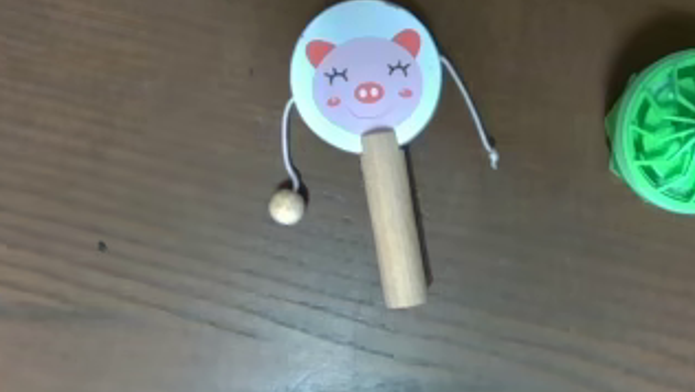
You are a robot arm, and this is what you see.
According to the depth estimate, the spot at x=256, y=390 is 26 centimetres from the camera.
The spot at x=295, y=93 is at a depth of 24 centimetres.
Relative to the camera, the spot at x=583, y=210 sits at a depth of 25 centimetres.
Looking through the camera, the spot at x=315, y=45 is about 24 centimetres away.
